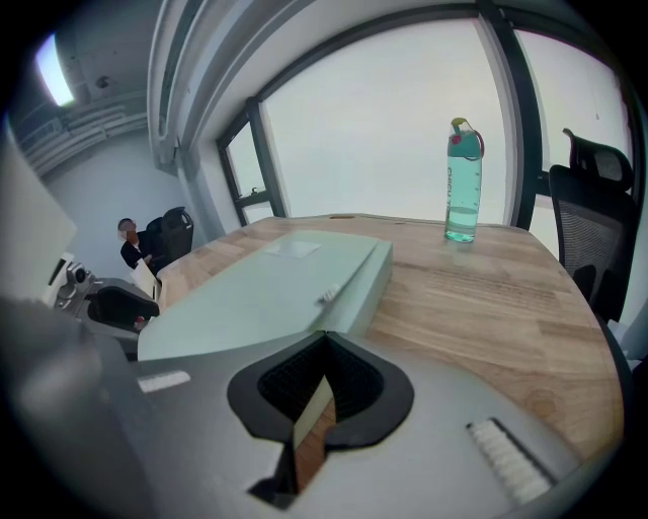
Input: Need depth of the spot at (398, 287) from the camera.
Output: The camera is separated from the spot at (398, 287) by 22.1 cm.
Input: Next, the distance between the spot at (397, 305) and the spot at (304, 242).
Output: The straight-line distance between the spot at (397, 305) and the spot at (304, 242) is 18.6 cm.
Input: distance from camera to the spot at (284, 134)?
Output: The estimated depth of the spot at (284, 134) from the camera is 98.1 cm.
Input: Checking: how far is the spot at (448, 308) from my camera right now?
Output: From the viewpoint of this photo, the spot at (448, 308) is 16.3 cm away.
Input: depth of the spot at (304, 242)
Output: The image puts the spot at (304, 242) at a depth of 27.6 cm.
